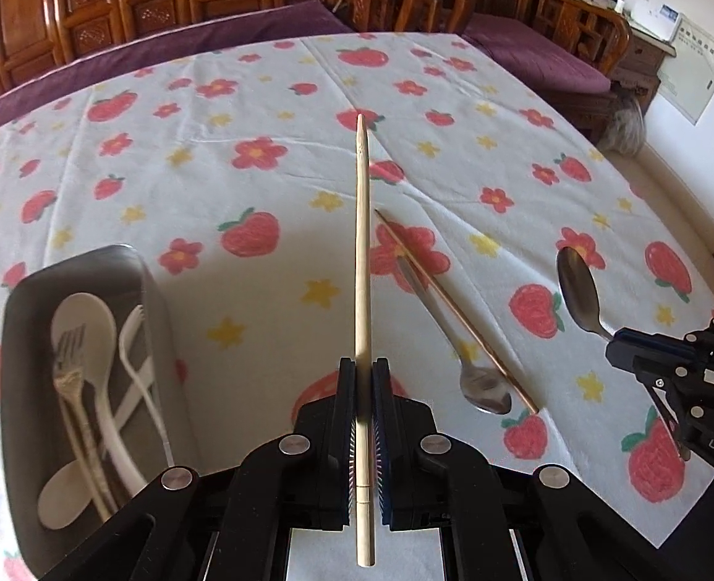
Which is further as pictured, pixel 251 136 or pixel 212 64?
pixel 212 64

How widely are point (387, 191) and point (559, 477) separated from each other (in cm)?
30.4

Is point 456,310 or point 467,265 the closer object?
point 456,310

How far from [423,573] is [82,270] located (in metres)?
0.297

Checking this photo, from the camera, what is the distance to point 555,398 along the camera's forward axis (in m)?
0.243

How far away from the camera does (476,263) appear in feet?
0.994

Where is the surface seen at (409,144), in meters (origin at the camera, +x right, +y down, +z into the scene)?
(0.056, -0.156, 0.383)

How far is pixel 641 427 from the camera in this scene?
229 millimetres

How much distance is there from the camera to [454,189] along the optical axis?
0.349 m

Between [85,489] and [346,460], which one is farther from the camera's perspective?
[85,489]

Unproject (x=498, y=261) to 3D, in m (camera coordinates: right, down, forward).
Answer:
(0.120, -0.024, 0.307)

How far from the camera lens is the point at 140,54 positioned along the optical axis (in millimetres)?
741

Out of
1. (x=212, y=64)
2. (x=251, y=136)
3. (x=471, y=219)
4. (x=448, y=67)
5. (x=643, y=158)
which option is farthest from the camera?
(x=643, y=158)

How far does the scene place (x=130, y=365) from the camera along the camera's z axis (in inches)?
8.62

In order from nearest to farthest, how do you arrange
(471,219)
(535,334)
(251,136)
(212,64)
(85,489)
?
(85,489)
(535,334)
(471,219)
(251,136)
(212,64)

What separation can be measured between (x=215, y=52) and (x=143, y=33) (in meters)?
0.686

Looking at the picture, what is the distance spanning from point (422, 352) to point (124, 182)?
328 mm

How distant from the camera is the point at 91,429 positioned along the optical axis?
0.617ft

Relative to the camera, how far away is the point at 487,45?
0.804m

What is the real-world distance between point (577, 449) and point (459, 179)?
26.9 cm

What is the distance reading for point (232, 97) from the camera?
0.416 metres

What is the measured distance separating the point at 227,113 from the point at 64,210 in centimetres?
21.8

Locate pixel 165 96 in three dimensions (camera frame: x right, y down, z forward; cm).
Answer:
(-26.0, -25.8, 41.8)
